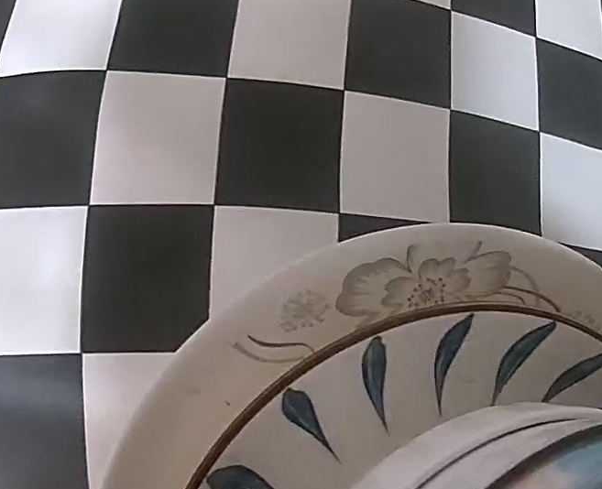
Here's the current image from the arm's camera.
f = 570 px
From where the picture was taken, the larger white plate at x=419, y=275 is about 13 centimeters away.
From where the picture was taken, the blue-leaf plate at x=393, y=372 is about 13 centimeters away.
From where the picture was taken, the black-and-white checkered cloth at x=25, y=146 is about 16 centimeters away.
From where the picture was taken, the spot at pixel x=286, y=320 is about 12 centimeters away.
From where the picture was taken, the spot at pixel x=248, y=29 is about 17 centimeters away.
From where the picture was taken, the spot at pixel x=589, y=290 is about 14 centimeters away.
